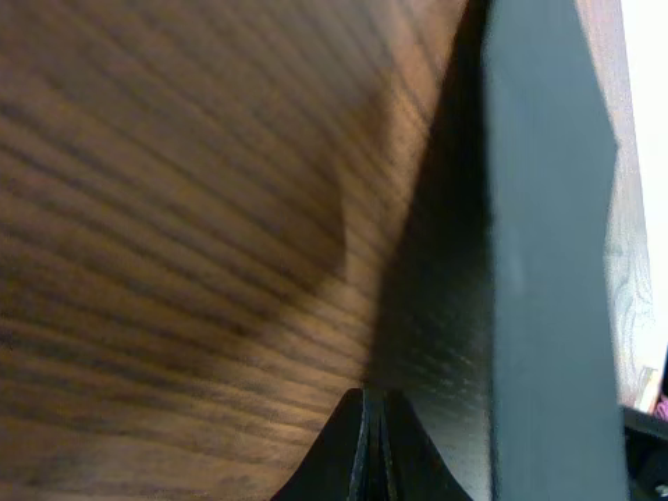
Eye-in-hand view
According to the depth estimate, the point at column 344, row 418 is eight centimetres from the camera.
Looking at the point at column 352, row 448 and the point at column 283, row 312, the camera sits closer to the point at column 352, row 448.
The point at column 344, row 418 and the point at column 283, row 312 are four centimetres apart.
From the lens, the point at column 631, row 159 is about thirty-four centimetres away.
